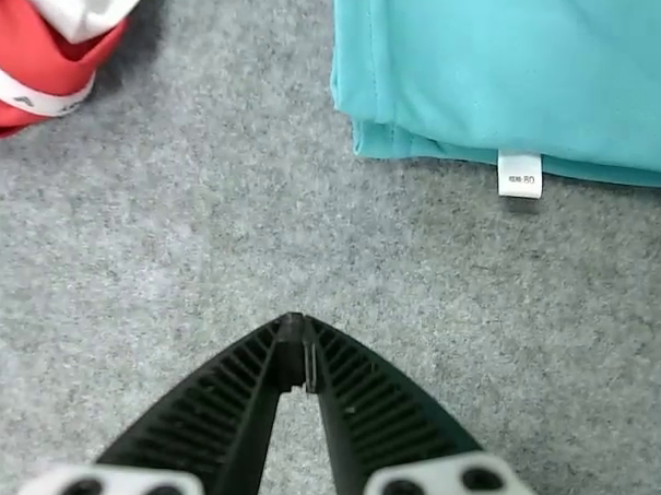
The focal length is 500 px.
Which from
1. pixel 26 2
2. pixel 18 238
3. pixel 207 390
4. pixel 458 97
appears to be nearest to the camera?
pixel 207 390

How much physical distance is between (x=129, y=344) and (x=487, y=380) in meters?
0.14

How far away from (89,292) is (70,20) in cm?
9.8

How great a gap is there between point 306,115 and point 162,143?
0.05 metres

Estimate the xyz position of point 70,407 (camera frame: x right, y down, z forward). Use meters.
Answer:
(-0.107, 0.065, 0.204)

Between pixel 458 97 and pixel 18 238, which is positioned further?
pixel 18 238

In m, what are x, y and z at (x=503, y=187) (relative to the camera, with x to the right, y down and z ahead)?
(0.061, -0.021, 0.178)

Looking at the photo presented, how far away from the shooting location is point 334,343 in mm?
116

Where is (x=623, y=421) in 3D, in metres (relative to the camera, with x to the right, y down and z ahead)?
(0.116, 0.069, 0.201)

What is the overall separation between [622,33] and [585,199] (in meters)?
0.06

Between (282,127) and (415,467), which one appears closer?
(415,467)

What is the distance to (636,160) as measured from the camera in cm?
16.5

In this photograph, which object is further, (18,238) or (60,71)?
(18,238)

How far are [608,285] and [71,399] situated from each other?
0.706 feet

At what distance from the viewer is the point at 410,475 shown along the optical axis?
0.08 m

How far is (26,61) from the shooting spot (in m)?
0.14

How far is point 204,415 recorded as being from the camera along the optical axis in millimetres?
92

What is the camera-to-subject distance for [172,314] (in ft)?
0.63

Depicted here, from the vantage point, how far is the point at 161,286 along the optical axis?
0.627 feet

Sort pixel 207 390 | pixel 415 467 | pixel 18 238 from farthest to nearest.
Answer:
pixel 18 238, pixel 207 390, pixel 415 467

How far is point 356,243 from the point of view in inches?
7.33

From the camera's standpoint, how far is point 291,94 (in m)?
0.17

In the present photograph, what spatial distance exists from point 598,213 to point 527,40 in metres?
0.07
